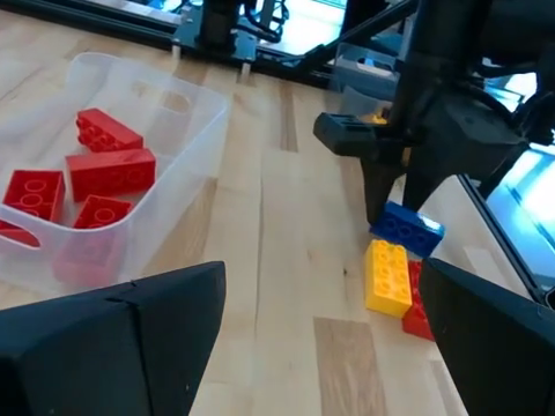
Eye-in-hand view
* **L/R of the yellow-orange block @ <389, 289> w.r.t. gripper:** Right.
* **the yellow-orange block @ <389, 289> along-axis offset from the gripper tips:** 16 cm.
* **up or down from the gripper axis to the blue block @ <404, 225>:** Down.
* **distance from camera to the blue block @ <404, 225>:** 36 cm.
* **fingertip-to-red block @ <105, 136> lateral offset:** Left by 17 cm.
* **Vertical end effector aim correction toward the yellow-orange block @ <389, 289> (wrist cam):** Down.
